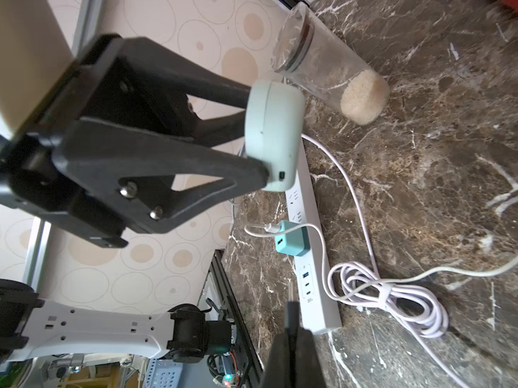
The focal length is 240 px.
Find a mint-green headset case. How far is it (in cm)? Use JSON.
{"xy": [278, 116], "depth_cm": 10.4}
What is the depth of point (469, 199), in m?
0.22
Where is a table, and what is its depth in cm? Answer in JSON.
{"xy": [468, 163], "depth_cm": 22.7}
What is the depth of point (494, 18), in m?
0.24
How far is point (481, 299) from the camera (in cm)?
19.7
